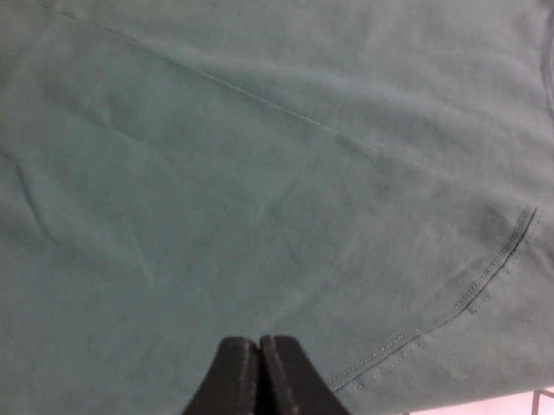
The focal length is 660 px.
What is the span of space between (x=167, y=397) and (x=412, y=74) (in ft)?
0.665

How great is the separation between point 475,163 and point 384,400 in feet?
0.412

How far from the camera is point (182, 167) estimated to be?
1.041 ft

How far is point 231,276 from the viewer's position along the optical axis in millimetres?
295

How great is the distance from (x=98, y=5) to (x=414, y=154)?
186mm

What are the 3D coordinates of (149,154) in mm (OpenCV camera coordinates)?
(-62, -26, 319)

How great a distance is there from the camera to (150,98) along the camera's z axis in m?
0.333

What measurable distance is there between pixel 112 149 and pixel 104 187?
0.021 metres

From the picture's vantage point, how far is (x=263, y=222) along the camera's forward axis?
308mm

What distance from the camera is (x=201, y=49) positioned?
348mm

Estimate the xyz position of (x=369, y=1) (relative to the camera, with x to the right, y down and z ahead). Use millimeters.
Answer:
(50, -113, 368)

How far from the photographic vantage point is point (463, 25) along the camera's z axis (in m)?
0.364

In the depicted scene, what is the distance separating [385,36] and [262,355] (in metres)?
0.284

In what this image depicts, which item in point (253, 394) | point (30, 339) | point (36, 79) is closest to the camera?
point (253, 394)

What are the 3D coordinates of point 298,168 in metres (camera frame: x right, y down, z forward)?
(0.010, -0.019, 0.321)

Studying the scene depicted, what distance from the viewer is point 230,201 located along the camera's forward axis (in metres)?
0.311

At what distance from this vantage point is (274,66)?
1.131 feet

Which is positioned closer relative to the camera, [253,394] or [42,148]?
[253,394]

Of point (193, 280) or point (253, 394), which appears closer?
point (253, 394)

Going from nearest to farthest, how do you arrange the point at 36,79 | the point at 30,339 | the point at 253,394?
the point at 253,394 < the point at 30,339 < the point at 36,79

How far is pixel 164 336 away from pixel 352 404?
8.3 centimetres

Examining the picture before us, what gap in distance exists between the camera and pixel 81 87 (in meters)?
0.332

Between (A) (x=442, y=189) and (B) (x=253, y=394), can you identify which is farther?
(A) (x=442, y=189)
